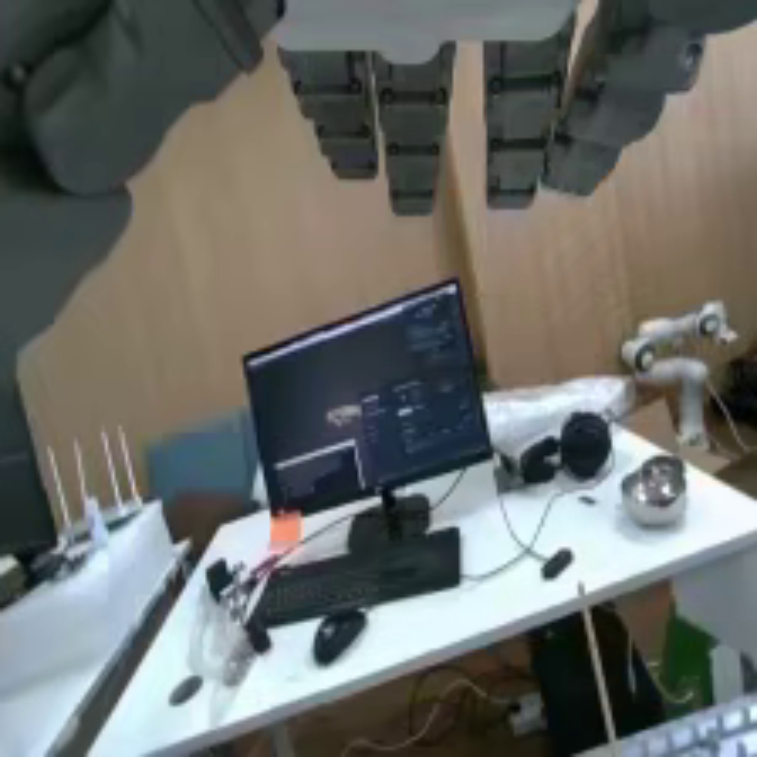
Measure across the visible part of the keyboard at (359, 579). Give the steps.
True size ≈ 42.6 cm
Opposite edges: (263, 602), (457, 557)
Size in the image = √((457 − 263)² + (602 − 557)²) = 199 px
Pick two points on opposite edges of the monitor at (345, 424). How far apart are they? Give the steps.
True size ≈ 54.6 cm
Opposite edges: (257, 442), (479, 398)
Size in the image = √((479 − 257)² + (442 − 398)²) = 226 px
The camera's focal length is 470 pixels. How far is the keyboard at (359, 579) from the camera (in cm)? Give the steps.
Depth = focal length × true size ÷ size in the image = 470 × 42.6 ÷ 199 = 100.6 cm
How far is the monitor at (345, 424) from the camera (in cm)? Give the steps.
Depth = focal length × true size ÷ size in the image = 470 × 54.6 ÷ 226 = 113.5 cm
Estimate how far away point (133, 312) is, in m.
2.810
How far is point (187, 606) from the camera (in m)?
1.129
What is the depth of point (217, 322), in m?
2.816
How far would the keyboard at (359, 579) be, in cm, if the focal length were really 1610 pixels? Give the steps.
Depth = focal length × true size ÷ size in the image = 1610 × 42.6 ÷ 199 = 344.7 cm
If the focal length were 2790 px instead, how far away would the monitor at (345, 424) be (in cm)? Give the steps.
Depth = focal length × true size ÷ size in the image = 2790 × 54.6 ÷ 226 = 674.0 cm
